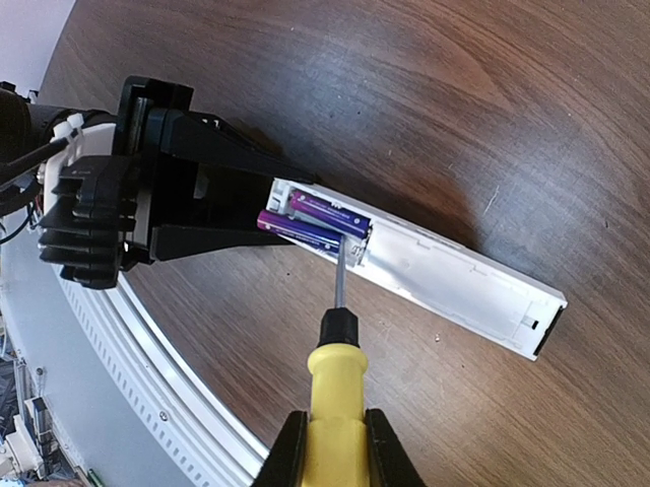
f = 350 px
The depth at pixel x=581, y=97 is one hundred twenty-seven millimetres.
The camera is separated from pixel x=200, y=321 by two hundred thirty-nine millimetres.
The distance between the lens and pixel x=220, y=348 is two hundred thirty-two millimetres.
Out of pixel x=401, y=252 and pixel x=309, y=336, closest to the camera is pixel x=401, y=252.
The distance of pixel x=401, y=252 from pixel x=350, y=137 is about seventy-two millimetres.
The depth at pixel x=350, y=137 is one hundred eighty-one millimetres.
As far as I can tell, pixel x=526, y=37 is one hundred thirty-five millimetres from the camera.
